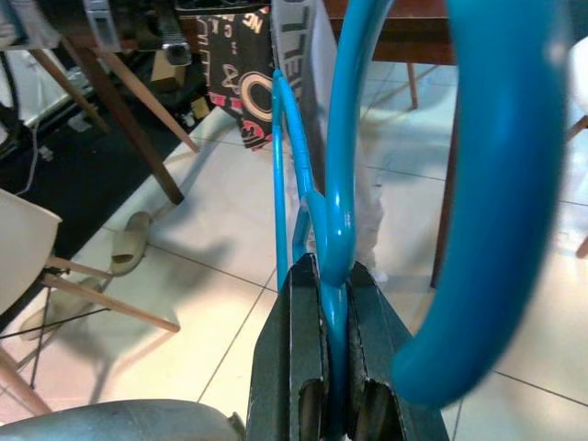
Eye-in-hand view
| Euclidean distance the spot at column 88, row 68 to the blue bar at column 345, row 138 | 106.9 cm. |
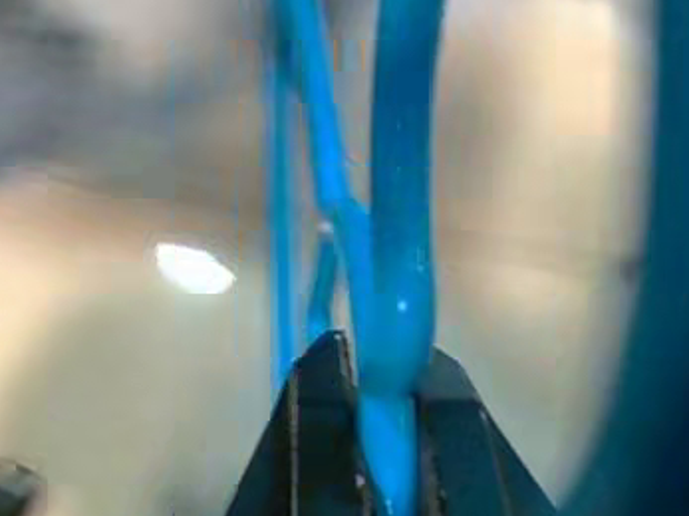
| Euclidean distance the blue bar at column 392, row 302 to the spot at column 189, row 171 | 81.1 cm. |
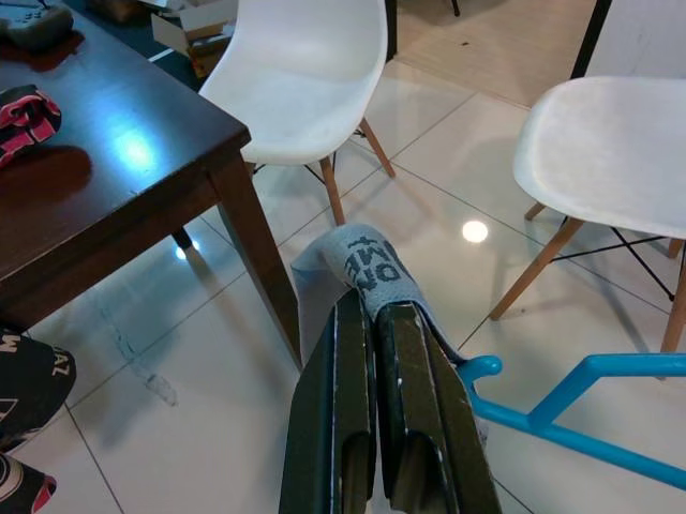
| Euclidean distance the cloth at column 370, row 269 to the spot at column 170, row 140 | 39.8 cm. |
